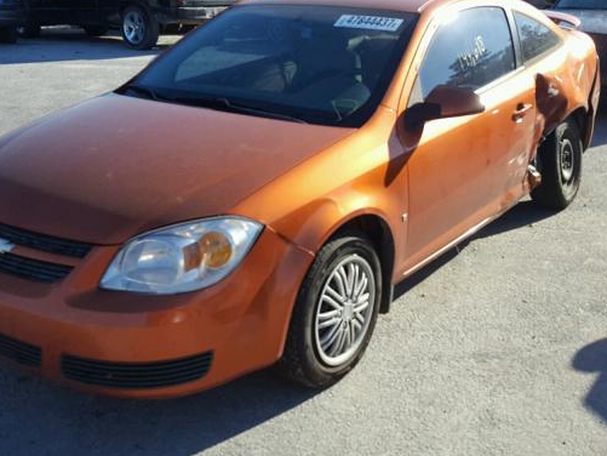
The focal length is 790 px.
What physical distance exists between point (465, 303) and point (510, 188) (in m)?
0.84

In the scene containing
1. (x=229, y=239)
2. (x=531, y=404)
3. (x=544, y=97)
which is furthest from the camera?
(x=544, y=97)

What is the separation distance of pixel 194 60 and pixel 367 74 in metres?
1.10

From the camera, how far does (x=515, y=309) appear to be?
420cm

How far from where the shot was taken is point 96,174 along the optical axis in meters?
3.13

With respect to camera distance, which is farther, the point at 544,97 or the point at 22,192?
the point at 544,97

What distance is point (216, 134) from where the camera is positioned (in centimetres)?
345

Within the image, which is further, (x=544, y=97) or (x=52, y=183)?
(x=544, y=97)

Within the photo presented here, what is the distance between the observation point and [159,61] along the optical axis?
450 cm

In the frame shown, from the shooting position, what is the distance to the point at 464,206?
4.16m

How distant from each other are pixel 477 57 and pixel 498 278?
1262 millimetres

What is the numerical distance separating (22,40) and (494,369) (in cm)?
1427

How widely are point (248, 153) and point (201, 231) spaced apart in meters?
0.54

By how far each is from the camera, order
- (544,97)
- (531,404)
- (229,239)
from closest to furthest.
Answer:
1. (229,239)
2. (531,404)
3. (544,97)

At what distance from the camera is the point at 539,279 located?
4.60m

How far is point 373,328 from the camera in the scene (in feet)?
11.8

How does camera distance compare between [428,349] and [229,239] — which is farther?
[428,349]

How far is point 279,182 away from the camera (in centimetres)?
304

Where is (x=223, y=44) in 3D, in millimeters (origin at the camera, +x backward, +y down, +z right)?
(-4360, -1029, -448)

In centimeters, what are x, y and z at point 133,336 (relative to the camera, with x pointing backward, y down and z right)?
(-269, 37, -58)

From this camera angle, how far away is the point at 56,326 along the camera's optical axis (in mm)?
2719

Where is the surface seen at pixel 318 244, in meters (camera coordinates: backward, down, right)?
(-3.04, 0.06, 0.06)

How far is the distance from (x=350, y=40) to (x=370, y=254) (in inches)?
46.8
